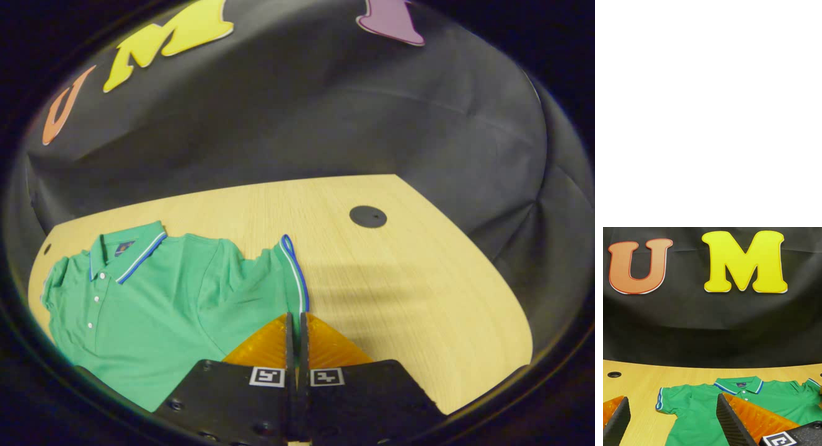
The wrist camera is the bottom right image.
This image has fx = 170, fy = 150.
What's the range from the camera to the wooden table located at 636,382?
Approximately 51.6 cm.

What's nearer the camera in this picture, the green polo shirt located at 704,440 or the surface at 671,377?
The green polo shirt located at 704,440.

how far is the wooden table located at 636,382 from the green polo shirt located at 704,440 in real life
Approximately 33.0 cm.

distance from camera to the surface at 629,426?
Approximately 31.6 cm.

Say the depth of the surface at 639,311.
Approximately 64.8 cm.

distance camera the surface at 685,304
Approximately 66.2 cm.

